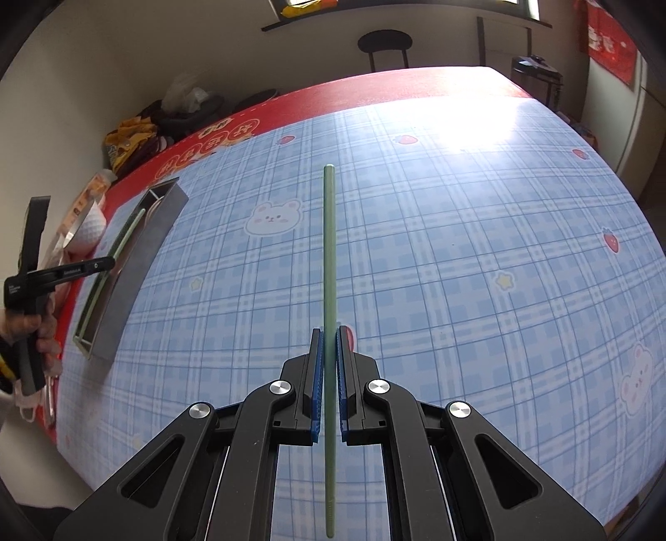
[request] Tell me the distance between the camera and point 433,173. Answer in a sentence.
[reply] Looking through the camera, point 433,173 is about 0.234 m away.
[request] Tell me the distance between the camera and point 424,238. Answer in a sentence.
[reply] Looking through the camera, point 424,238 is about 0.200 m away.
[request] Tell me the distance between the camera and point 368,109. Answer in a sentence.
[reply] Looking through the camera, point 368,109 is about 0.341 m away.
[request] Tell me the distance between the camera and point 436,418. Answer in a sentence.
[reply] Looking through the camera, point 436,418 is about 0.068 m away.
[request] Tell me the distance between the camera and point 309,381. Answer in a sentence.
[reply] Looking through the camera, point 309,381 is about 0.083 m away.
[request] Tell me the distance between the camera and point 505,176. Answer in a sentence.
[reply] Looking through the camera, point 505,176 is about 0.208 m away.
[request] In three-dimensional space, how far apart are point 436,418 and point 505,176? Answer in a sentence.
[reply] The Euclidean distance from point 436,418 to point 505,176 measures 0.255 m.
[request] Point 424,238 and point 368,109: distance? Tell me briefly.
[reply] Straight-line distance, point 424,238 to point 368,109: 0.272 m.
